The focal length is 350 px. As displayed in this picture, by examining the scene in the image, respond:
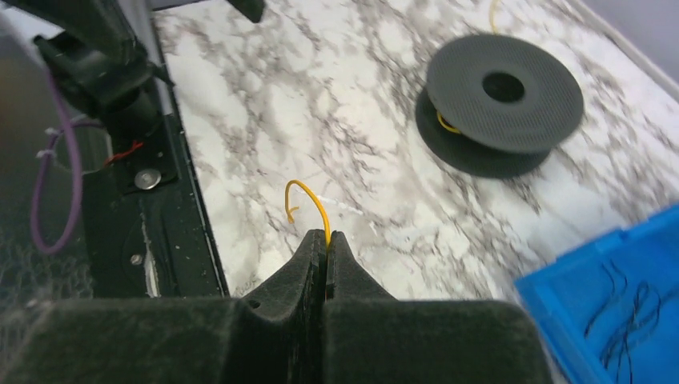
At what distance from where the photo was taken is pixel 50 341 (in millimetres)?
31

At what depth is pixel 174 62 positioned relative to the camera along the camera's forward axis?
1.713ft

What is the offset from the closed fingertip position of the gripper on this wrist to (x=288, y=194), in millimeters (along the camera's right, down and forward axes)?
(-60, -19, 279)

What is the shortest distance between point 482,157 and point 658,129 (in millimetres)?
285

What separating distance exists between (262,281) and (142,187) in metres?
0.19

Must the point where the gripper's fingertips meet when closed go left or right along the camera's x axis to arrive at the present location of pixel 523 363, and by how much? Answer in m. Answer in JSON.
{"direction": "right", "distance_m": 0.021}

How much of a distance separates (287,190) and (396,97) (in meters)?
0.22

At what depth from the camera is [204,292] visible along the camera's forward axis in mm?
371

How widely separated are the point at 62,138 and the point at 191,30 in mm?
251

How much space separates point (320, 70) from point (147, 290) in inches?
14.74

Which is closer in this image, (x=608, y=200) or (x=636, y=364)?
(x=636, y=364)

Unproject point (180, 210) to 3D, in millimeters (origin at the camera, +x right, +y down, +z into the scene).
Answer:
(-192, 20, 413)

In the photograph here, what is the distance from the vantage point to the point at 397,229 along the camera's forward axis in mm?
413

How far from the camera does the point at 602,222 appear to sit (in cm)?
42.8

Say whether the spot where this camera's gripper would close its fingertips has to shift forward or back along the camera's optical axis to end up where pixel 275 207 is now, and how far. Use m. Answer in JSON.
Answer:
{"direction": "forward", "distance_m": 0.270}

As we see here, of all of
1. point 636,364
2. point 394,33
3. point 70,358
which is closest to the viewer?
point 70,358

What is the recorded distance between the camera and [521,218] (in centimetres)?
42.6

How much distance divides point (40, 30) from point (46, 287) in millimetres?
260

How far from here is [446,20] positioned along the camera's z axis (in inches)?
23.30

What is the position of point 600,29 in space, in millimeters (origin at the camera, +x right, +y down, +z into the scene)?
(453, -289, 601)

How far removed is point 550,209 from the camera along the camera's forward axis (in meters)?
0.43

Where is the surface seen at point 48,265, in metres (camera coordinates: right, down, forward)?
(-0.319, 0.077, 0.374)

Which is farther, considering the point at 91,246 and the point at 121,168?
the point at 121,168

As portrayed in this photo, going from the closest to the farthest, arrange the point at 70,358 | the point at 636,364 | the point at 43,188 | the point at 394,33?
the point at 70,358 < the point at 636,364 < the point at 43,188 < the point at 394,33

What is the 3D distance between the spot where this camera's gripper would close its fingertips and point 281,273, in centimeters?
5.4

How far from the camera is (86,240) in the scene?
38.8 centimetres

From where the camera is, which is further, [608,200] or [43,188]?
[608,200]
